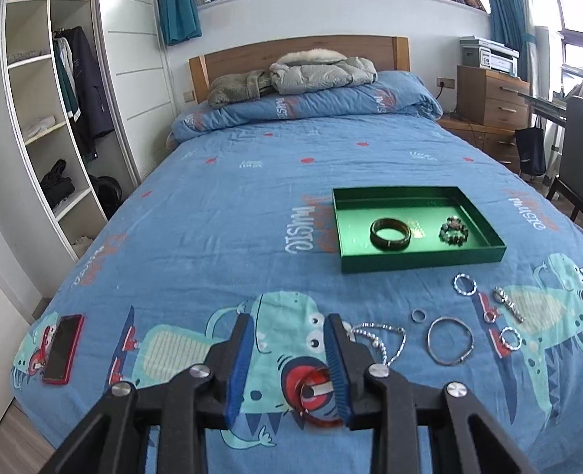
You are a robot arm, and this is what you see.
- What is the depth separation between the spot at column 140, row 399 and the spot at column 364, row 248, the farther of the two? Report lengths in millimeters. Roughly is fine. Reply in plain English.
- Subtracting the depth of the spot at column 140, row 399 from that of the spot at column 364, row 248 gives 378 millimeters.
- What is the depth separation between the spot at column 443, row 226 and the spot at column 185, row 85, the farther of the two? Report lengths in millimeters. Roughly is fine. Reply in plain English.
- Subtracting the depth of the spot at column 443, row 226 from that of the spot at column 185, row 85 gives 1261 millimeters.
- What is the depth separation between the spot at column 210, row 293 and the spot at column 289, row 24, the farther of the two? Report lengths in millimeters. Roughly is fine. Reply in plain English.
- Subtracting the depth of the spot at column 210, row 293 from that of the spot at column 289, row 24 gives 1032 millimeters.
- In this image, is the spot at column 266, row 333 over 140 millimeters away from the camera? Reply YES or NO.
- YES
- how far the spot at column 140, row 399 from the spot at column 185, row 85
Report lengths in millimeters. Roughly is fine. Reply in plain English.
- The Euclidean distance from the spot at column 140, row 399 to the spot at column 185, row 85 measures 2188 millimeters.
